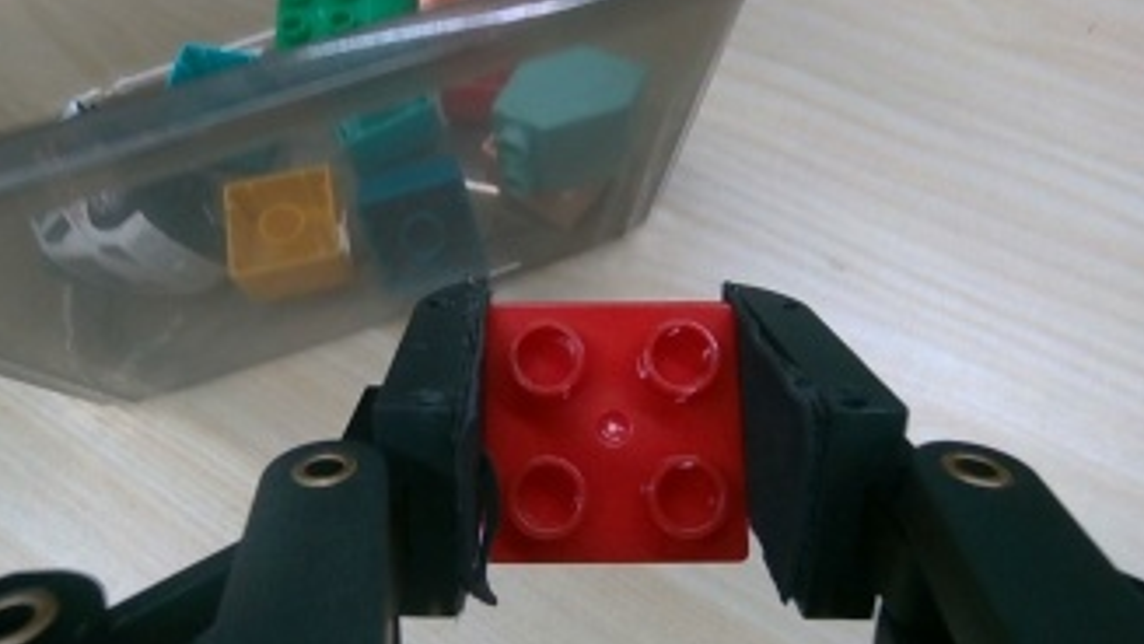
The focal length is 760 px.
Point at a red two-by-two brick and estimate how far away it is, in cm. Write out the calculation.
Position in the image: (610, 376)
Opposite edges: (612, 307), (617, 562)
Size in the image = sqrt((617 - 612)^2 + (562 - 307)^2) = 255 px
Real size ≈ 3.1 cm
Distance from the camera = focal length * real size / size in the image = 760 * 3.1 / 255 = 9.2 cm
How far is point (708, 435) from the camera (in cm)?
9.4
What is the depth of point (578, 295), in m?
0.239
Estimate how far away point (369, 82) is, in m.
0.116
